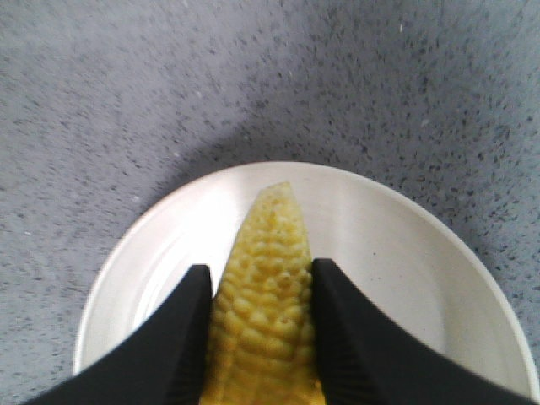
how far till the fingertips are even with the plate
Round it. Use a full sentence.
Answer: The fingertips would come level with the plate after a forward move of 0.05 m.
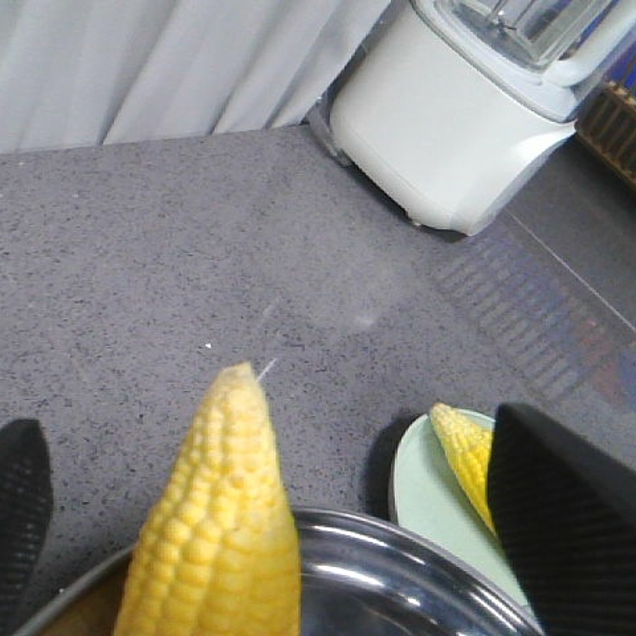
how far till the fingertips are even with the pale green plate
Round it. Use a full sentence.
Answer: The fingertips would come level with the pale green plate after a forward move of 0.23 m.
